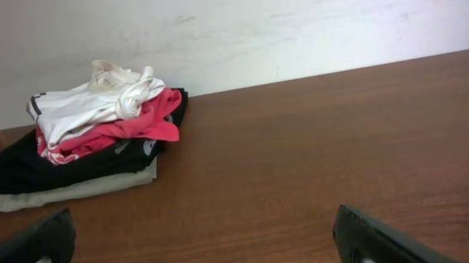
Projected onto the approach axis, the distance from the fingertips to the fabric at pixel (66, 112) comes to 29.2 cm.
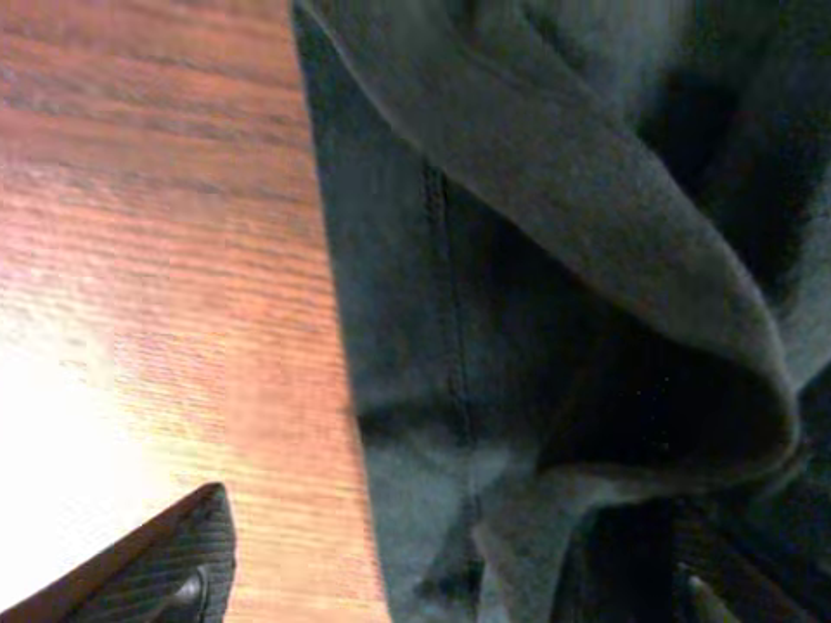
Projected onto the approach axis, the distance from the fingertips to the fabric at pixel (660, 191) comes to 3.9 cm.
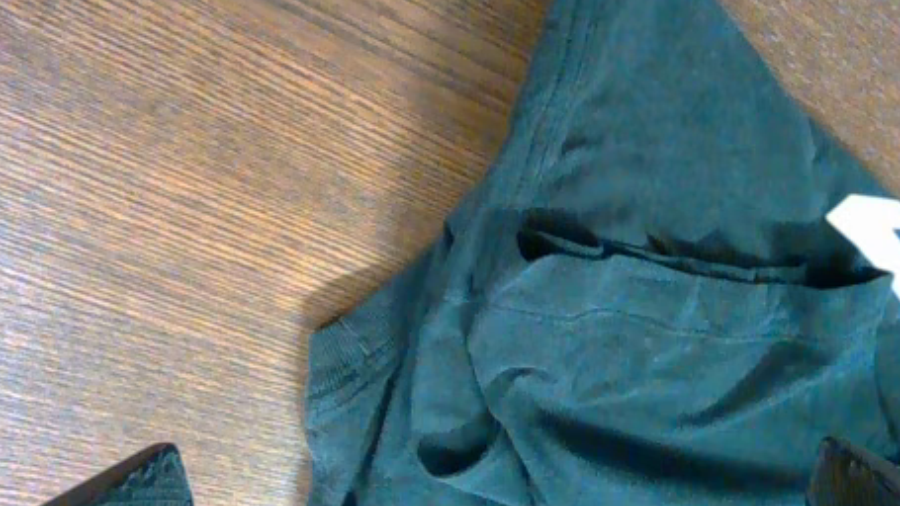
Projected onto the approach axis, the distance from the fingertips to the cloth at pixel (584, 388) comes to 12.0 cm.
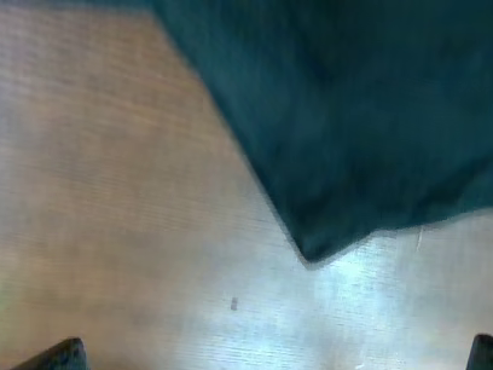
Projected onto the approach axis, the distance from the fingertips to the dark cloth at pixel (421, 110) comes to 5.2 cm.
